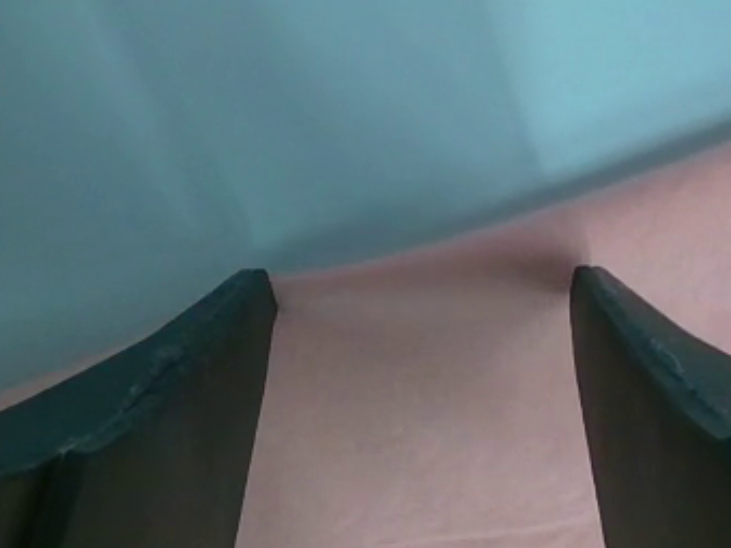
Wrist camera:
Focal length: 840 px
Give the depth of point column 252, row 93 relative to the camera.
A. 14.5 cm
B. 21.0 cm
=> A. 14.5 cm
Give the depth of point column 549, row 542 relative to the camera.
A. 26.6 cm
B. 17.9 cm
=> B. 17.9 cm
Give the depth of point column 620, row 147 relative to the camera.
A. 23.1 cm
B. 15.2 cm
=> B. 15.2 cm
Give the depth of point column 663, row 16 relative to the camera.
A. 14.3 cm
B. 27.3 cm
C. 7.5 cm
D. 4.0 cm
=> A. 14.3 cm
Give the depth of point column 396, row 452 relative to the camera.
A. 16.9 cm
B. 7.7 cm
C. 3.5 cm
D. 1.6 cm
=> A. 16.9 cm
Give the depth of point column 396, row 405 relative to the camera.
A. 4.0 cm
B. 16.6 cm
C. 8.1 cm
D. 33.9 cm
=> B. 16.6 cm
